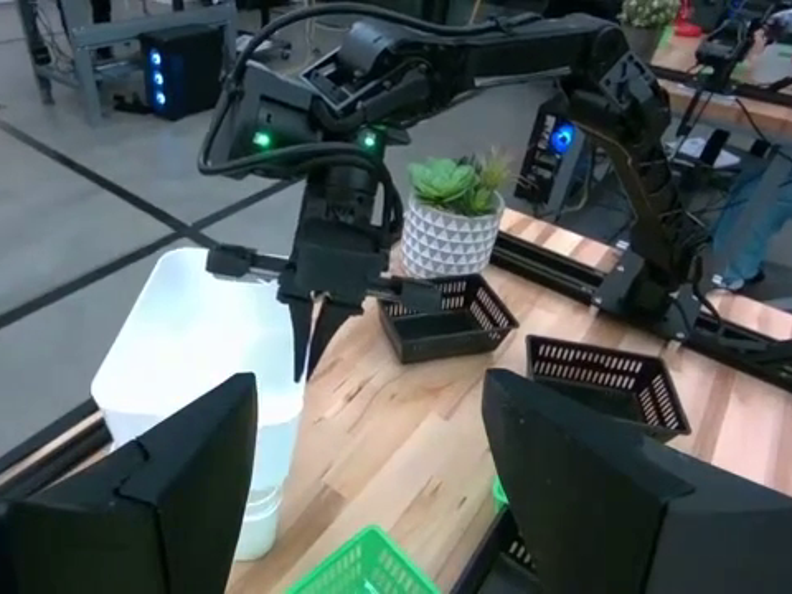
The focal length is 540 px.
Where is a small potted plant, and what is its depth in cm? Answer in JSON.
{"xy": [456, 205], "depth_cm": 72.6}
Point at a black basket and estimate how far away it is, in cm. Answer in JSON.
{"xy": [467, 329], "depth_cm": 71.1}
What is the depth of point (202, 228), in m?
2.522
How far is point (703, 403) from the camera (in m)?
0.634
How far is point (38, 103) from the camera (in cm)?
368.9
